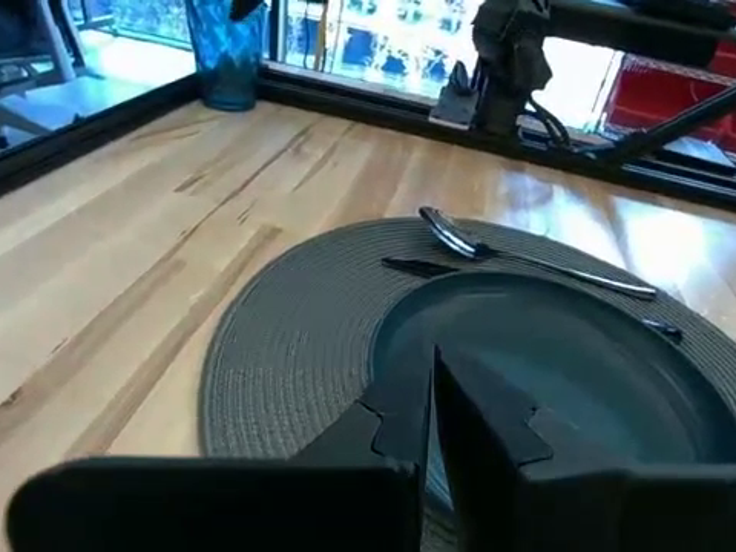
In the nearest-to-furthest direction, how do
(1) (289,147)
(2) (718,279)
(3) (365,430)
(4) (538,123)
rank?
(3) (365,430) < (2) (718,279) < (1) (289,147) < (4) (538,123)

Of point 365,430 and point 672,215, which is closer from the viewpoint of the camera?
point 365,430

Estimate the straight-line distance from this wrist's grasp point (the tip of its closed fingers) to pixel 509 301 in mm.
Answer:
243

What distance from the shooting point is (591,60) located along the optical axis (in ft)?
8.12

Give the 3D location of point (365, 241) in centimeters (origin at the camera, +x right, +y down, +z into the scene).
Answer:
(-0.2, -2.8, 40.4)

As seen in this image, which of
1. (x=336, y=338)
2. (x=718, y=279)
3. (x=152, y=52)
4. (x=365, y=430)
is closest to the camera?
(x=365, y=430)

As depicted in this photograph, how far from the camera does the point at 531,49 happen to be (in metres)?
0.55

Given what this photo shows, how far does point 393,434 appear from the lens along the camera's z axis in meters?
0.06

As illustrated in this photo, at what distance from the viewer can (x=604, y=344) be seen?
32.2 cm

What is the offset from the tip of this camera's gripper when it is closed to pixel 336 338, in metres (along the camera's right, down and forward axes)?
(-0.034, 0.018, 0.200)

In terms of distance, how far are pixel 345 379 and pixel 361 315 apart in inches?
2.29

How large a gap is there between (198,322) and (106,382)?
2.41 inches

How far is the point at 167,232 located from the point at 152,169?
106 mm

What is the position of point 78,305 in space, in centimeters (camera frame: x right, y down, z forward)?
(-17.1, 1.8, 30.0)

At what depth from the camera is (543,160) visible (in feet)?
1.99

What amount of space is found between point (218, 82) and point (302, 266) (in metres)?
0.34

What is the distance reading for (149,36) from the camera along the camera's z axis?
121.50 inches

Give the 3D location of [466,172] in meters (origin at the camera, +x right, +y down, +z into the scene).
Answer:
(0.111, -0.116, 0.556)

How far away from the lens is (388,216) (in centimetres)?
44.6

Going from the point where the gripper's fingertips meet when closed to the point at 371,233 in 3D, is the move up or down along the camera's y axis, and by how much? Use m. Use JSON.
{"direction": "up", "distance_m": 0.056}

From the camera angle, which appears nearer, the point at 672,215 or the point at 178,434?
the point at 178,434

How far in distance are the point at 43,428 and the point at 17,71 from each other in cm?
219.7

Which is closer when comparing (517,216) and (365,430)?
(365,430)

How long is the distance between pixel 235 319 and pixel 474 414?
257 millimetres

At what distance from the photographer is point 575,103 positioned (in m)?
2.59

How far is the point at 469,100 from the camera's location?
64.7 centimetres

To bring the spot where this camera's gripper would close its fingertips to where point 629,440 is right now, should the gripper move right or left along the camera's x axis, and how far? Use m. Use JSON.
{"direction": "right", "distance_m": 0.131}
